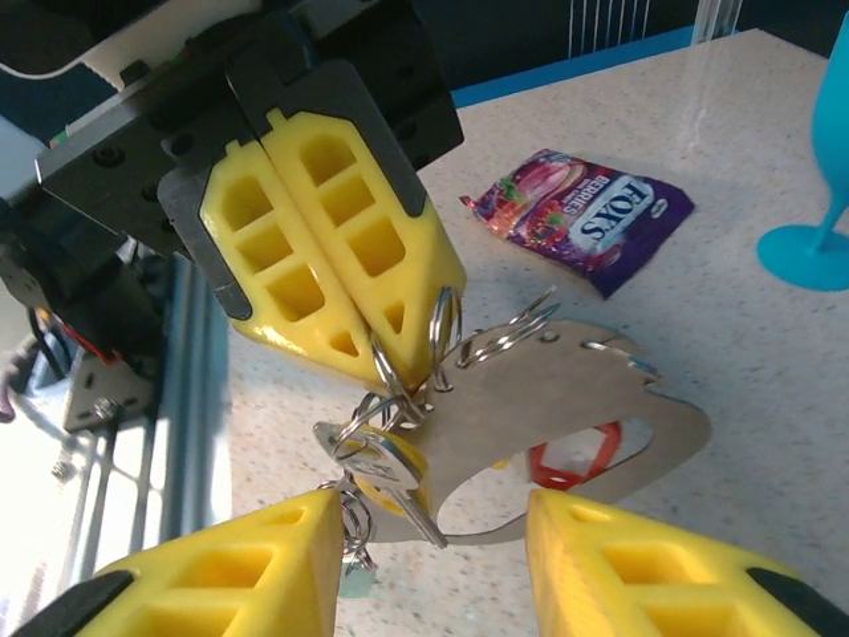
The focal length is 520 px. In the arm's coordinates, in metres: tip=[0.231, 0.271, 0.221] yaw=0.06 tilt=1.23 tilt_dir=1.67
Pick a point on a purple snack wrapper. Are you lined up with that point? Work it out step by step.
Purple snack wrapper: at (600, 219)
Going straight down, the gripper lands: below the picture
Offset right in the picture ≈ 0.116 m
Offset up in the picture ≈ 0.308 m
Picture right, in the arm's axes = (cos(yaw), sin(yaw)) = (cos(0.06), sin(0.06)) = (0.998, 0.060)
Picture up, in the arm's axes = (-sin(yaw), cos(yaw)) = (-0.060, 0.998)
Move = offset right × picture right + offset up × picture up = 0.116 × (0.998, 0.060) + 0.308 × (-0.060, 0.998) = (0.097, 0.314) m
Goal = tip + move = (0.231, 0.271) + (0.097, 0.314) = (0.328, 0.585) m
Distance to move = √(0.097² + 0.314²) = 0.329 m
Lined up (within 0.02 m)? 0.329 ≥ 0.02, so no
